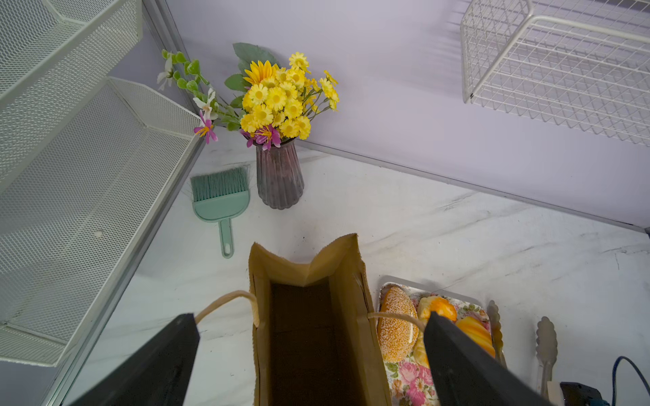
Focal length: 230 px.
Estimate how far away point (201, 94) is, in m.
0.286
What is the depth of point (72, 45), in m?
0.180
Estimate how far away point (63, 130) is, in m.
0.303
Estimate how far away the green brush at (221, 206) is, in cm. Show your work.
Real size ≈ 19.0 cm
Endpoints: (218, 172), (227, 258)
Size in the image = √((227 - 218)² + (258 - 172)²) = 86 px
Depth = focal length · real size / size in the image = 230 · 19.0 / 86 = 50.8 cm
